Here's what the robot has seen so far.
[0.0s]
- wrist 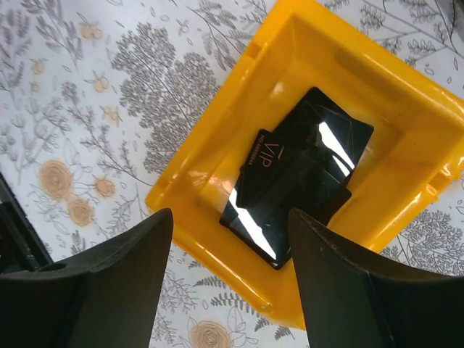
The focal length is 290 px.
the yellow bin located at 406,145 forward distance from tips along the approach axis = 56 millimetres.
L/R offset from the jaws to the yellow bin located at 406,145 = Right: 117 millimetres.
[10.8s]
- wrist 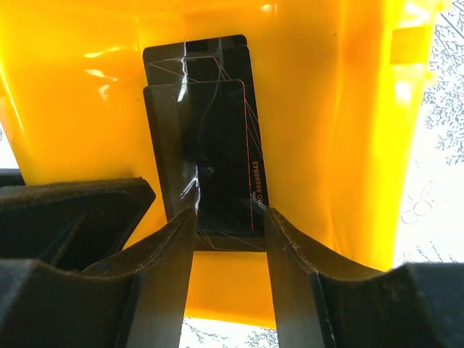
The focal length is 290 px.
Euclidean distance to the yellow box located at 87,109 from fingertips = 82 millimetres.
